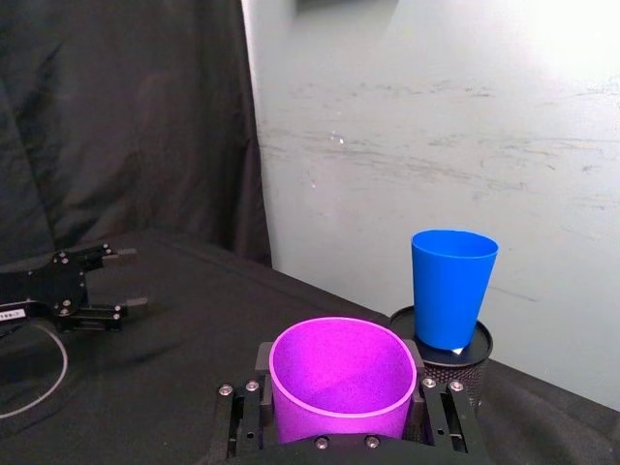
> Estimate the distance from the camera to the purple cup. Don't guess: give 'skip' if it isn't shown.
Approx. 165 millimeters
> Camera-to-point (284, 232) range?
Approx. 1065 millimeters
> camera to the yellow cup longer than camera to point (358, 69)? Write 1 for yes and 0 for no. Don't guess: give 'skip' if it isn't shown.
skip
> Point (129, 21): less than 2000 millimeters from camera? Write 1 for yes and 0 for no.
1
